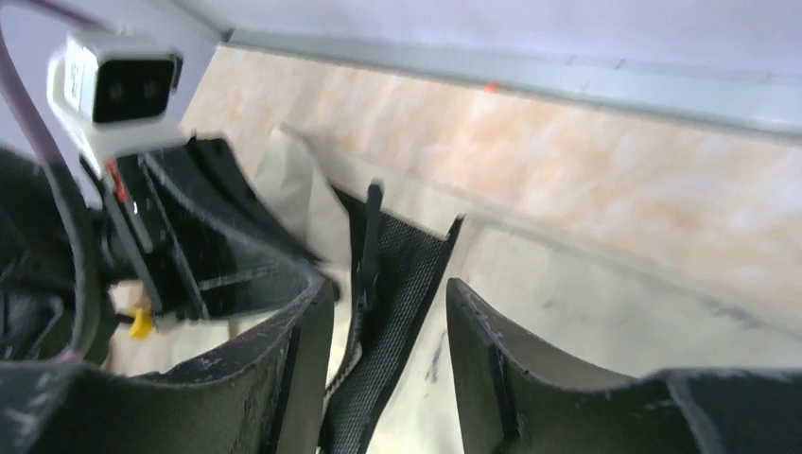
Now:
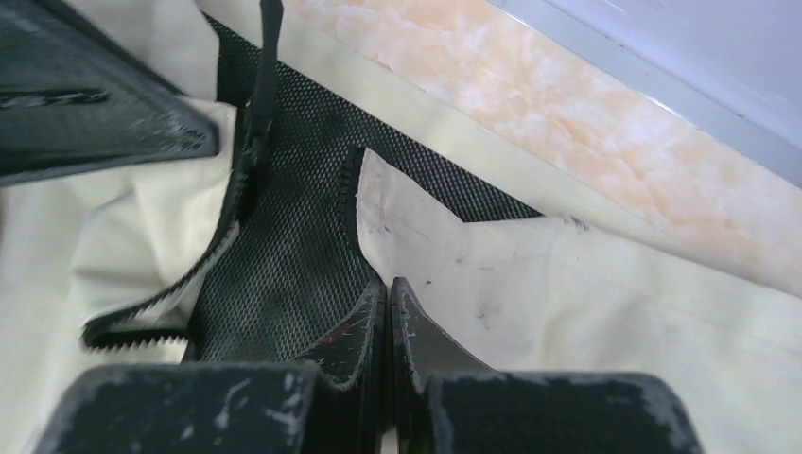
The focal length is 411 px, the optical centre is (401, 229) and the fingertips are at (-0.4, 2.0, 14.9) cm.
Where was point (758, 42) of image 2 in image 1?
out of view
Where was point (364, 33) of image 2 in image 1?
[439, 166]
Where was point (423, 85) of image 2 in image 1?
[490, 199]
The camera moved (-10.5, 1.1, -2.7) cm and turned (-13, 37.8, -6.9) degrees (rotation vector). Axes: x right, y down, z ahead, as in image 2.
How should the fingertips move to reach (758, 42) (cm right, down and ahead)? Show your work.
Same point in image 1: out of view, so can't triangulate
Depth by eye ≈ 20.8 cm
Right of the camera ≈ 18.3 cm
Down from the camera ≈ -9.7 cm
Offset = (right, down, depth) - fingertips = (18.3, -9.7, 20.8) - (-0.4, 2.0, 14.9) = (18.7, -11.7, 5.9) cm
Between the fingers? no
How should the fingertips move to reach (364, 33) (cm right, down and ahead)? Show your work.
Same point in image 1: (439, 166)
Lens distortion: small
Corrected for the turn = (439, 166) rotated by (13, -37.8, 6.9) degrees = (147, 27)
Shift in x = 147 - 364 = -217 px
Pixels from centre = 147 - 401 = -254 px
Depth = (focal length · move right - pixels from centre · move ahead) / shift = (411 · (-10.5) - (-254) · (-2.7)) / (-217) = (-4315.5 - 685.8) / (-217) = -5001.3 / (-217) = 23.0 cm
Right of the camera = (x - centre x) · depth / focal length = (364 - 401) · 23.0 / 411 = -2.1 cm
Down from the camera = (y - centre y) · depth / focal length = (33 - 229) · 23.0 / 411 = -11.0 cm
Offset = (right, down, depth) - fingertips = (-2.1, -11.0, 23.0) - (-0.4, 2.0, 14.9) = (-1.7, -13.0, 8.1) cm
Between the fingers? no
